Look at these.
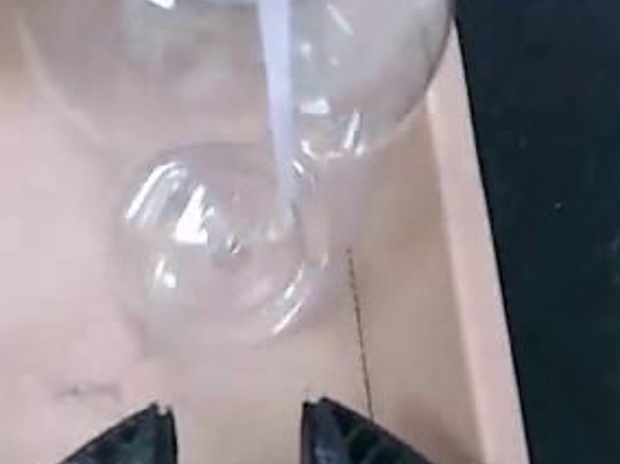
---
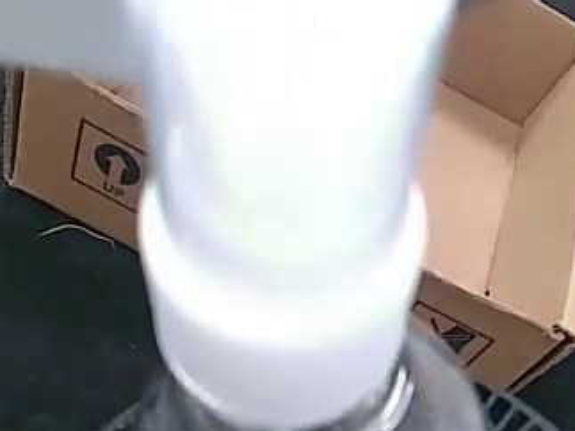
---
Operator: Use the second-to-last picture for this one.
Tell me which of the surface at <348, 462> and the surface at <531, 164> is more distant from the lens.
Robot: surface at <531, 164>
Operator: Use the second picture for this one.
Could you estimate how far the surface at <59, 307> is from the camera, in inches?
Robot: 8.3
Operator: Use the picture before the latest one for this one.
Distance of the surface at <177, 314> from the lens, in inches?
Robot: 6.7
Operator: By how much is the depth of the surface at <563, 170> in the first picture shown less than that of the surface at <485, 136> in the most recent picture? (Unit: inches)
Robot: 5.0
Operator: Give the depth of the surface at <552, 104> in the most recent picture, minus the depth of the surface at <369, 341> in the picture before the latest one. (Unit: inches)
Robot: 5.2
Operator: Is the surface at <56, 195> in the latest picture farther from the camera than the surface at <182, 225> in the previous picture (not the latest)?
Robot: Yes
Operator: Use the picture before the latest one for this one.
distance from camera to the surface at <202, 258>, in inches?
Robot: 6.8
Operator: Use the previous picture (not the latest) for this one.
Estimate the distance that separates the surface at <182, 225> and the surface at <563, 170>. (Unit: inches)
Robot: 2.8
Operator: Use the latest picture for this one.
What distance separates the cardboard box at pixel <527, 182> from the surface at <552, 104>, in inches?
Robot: 1.5
